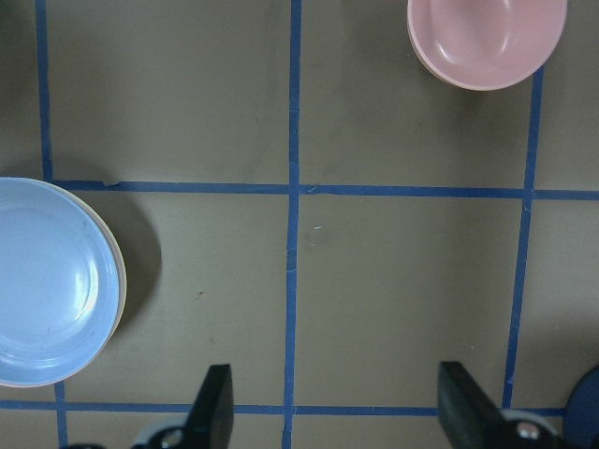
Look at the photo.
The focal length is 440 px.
Would a 10 centimetres advance of the TCP along its approach vector fall short of the light blue plate seen at column 59, row 275? Answer yes or no.

yes

How deep is the pink plate seen at column 477, row 44 relative to the fingertips, in the gripper's pointing direction? A rough figure will do. Write numbers in words.

twenty-eight centimetres

Which way is the pink plate seen at column 477, row 44 from the fingertips, left or right, and how far? A rough figure will do. Write numbers in words.

fifteen centimetres to the right

Looking through the gripper camera, what's the vertical distance between the gripper's aim line and the pink plate seen at column 477, row 44? A rough figure will do. Write numbers in words.

twenty centimetres up

side-to-side offset of the light blue plate seen at column 59, row 275 from fingertips
A rough figure will do. Write numbers in words.

twenty-six centimetres to the left

